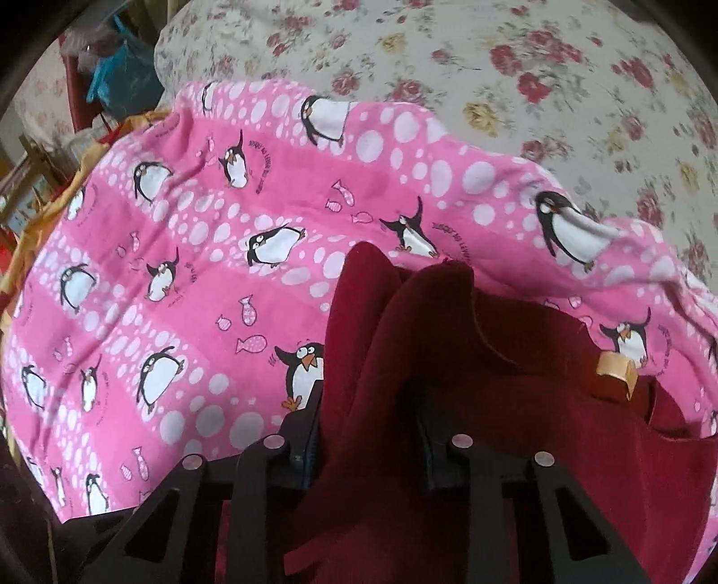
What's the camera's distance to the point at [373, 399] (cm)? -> 9
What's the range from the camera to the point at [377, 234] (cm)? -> 20
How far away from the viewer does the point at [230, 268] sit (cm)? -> 21
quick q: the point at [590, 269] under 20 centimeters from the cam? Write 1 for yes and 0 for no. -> 1
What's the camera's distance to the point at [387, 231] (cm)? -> 20
